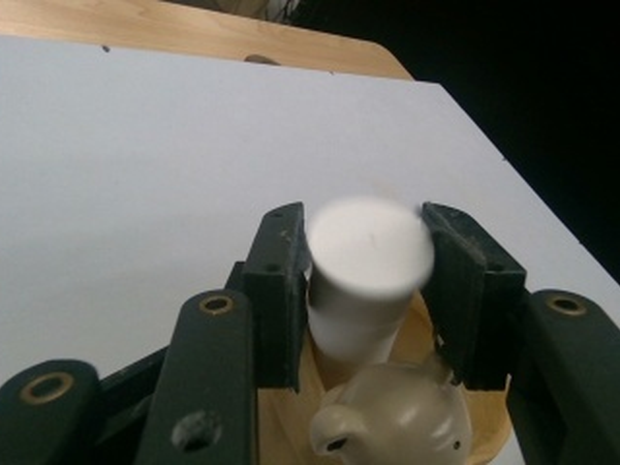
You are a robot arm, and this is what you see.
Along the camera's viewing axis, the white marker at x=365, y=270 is 88 millimeters out.
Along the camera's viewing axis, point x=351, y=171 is 305 millimeters out.
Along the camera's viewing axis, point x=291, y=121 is 306 millimeters out.
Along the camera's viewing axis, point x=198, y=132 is 249 millimeters out.
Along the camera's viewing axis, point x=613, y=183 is 932 millimeters out.
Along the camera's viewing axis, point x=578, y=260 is 411 millimeters out.
